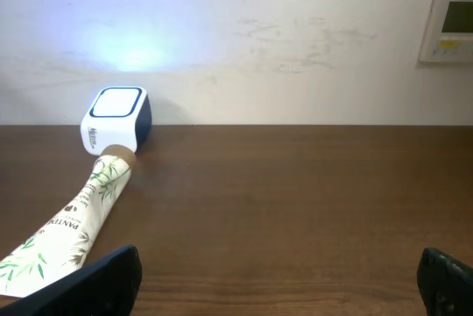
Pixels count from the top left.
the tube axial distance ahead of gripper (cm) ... 13.3
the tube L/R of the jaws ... left
